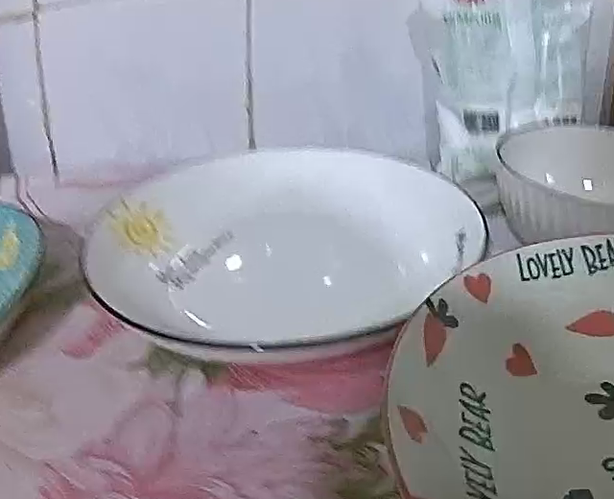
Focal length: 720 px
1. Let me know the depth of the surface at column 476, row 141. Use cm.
Approximately 45.3 cm.
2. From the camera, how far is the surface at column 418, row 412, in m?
I'd estimate 0.163 m.
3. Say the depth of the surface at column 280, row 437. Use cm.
Roughly 27.7 cm from the viewpoint.
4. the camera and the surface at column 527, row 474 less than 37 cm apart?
yep
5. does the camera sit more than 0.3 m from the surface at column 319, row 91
yep
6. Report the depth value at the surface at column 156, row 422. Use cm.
Looks like 28.9 cm.
